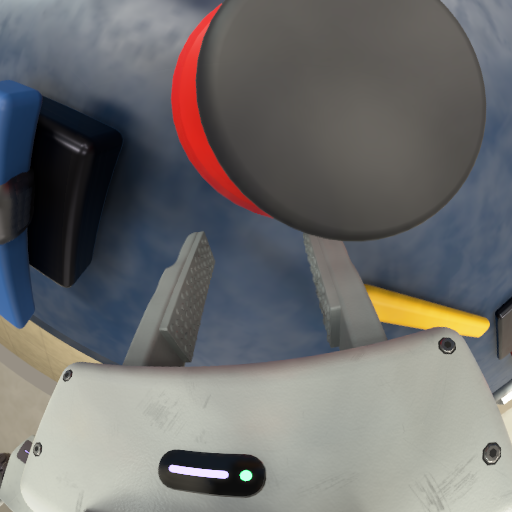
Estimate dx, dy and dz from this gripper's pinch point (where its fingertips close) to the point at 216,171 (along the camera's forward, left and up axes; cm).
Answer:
(-6.4, 1.4, 1.4)

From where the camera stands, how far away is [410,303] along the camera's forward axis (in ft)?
0.700

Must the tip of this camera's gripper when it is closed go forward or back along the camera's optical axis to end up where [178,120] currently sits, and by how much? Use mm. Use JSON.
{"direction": "back", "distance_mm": 70}

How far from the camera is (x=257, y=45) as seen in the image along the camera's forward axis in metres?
0.024

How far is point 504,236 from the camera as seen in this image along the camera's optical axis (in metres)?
0.183

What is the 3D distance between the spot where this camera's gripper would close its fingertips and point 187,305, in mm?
66

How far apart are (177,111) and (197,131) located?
1.3cm

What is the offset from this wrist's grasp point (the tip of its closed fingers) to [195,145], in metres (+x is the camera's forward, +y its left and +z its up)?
(-0.068, 0.021, 0.023)

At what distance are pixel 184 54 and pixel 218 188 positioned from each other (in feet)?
0.174

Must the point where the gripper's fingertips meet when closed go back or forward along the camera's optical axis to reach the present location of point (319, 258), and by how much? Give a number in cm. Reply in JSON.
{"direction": "back", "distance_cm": 5.3}

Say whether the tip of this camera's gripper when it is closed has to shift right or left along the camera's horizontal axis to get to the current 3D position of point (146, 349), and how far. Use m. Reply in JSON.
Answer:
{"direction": "left", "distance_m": 0.035}

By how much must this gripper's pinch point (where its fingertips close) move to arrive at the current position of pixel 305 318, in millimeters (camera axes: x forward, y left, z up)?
(104, -52, -80)

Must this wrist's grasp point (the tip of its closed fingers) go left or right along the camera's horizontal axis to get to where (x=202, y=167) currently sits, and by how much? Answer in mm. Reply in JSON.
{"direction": "left", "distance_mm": 19}

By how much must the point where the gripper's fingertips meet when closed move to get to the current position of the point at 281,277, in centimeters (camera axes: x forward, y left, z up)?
(7.3, -2.3, -3.4)

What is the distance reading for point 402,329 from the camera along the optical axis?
26.4 cm

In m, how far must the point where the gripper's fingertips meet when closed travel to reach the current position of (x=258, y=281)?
0.085

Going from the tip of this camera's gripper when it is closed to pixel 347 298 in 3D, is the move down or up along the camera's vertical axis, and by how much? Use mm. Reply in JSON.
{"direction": "down", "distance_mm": 28}

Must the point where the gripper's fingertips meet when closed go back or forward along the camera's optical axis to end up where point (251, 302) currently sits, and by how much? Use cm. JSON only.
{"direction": "forward", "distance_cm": 9.1}

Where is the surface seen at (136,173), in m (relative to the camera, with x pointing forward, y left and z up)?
(0.166, 0.091, 0.063)
